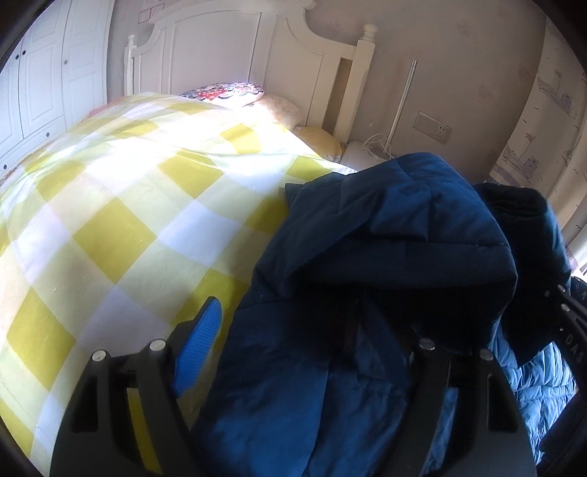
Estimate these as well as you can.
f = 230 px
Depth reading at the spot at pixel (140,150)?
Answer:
190 mm
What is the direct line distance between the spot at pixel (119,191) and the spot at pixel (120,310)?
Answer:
107 mm
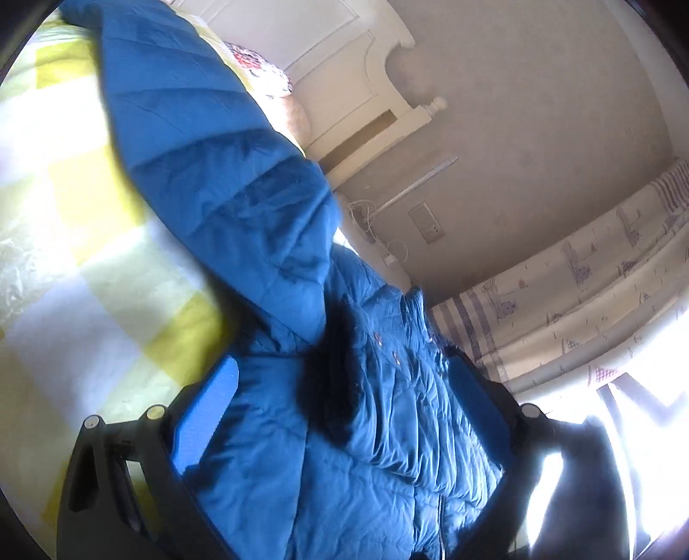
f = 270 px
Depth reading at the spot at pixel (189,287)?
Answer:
147 mm
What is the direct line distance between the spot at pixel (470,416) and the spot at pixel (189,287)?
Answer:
165 mm
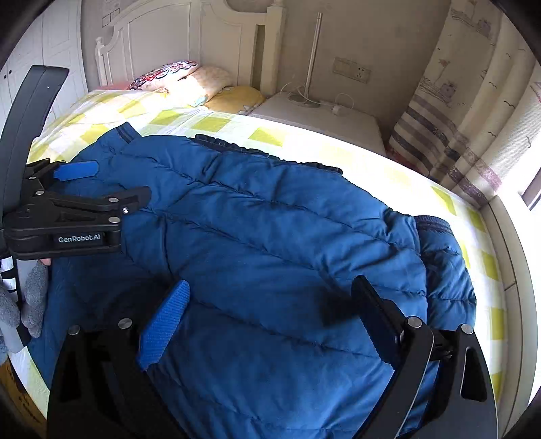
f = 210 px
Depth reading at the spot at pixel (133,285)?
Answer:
110 mm
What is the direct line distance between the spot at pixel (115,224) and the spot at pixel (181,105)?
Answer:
441 mm
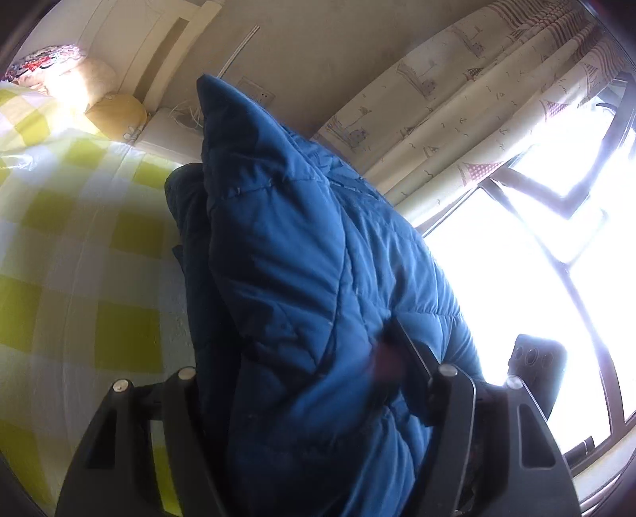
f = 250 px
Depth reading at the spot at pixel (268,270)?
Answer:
79 mm
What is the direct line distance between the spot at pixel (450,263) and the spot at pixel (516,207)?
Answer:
398 mm
